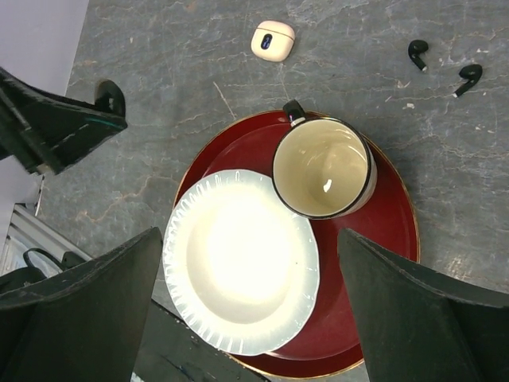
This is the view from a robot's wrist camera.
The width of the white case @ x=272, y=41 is 2.1 inches.
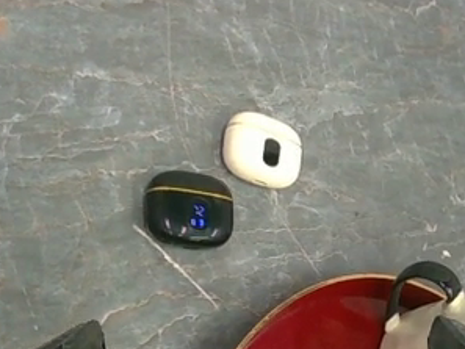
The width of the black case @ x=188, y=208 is 2.0 inches.
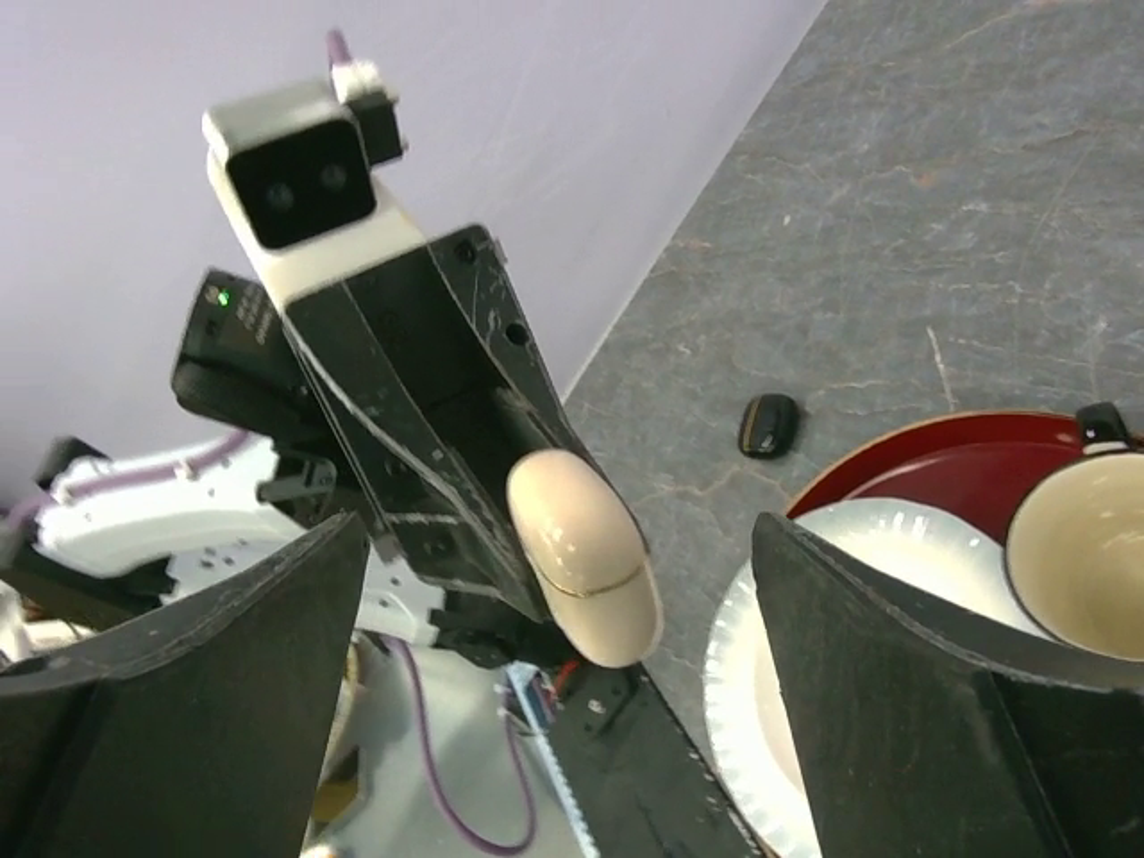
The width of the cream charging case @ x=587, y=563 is 1.0 inches.
